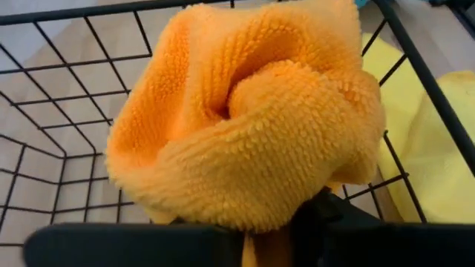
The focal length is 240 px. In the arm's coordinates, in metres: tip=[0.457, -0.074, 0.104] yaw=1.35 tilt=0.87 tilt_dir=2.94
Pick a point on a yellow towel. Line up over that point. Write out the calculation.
Yellow towel: at (249, 123)
Spot straight below the gripper: (261, 177)
Error right in the image ≈ -0.005 m
Error up in the image ≈ -0.003 m
Image right, in the arm's axes = (cos(yaw), sin(yaw)) = (cos(1.35), sin(1.35)) = (0.219, 0.976)
Image up, in the arm's axes = (-sin(yaw), cos(yaw)) = (-0.976, 0.219)
Move = error right × image right + error up × image up = -0.005 × (0.219, 0.976) + (-0.003) × (-0.976, 0.219) = (0.002, -0.006) m
Goal = tip + move = (0.457, -0.074) + (0.002, -0.006) = (0.459, -0.080) m
Distance to move = √(0.002² + (-0.006)²) = 0.006 m
Lined up before moving (within 0.02 m)? 0.006 < 0.02, so yes
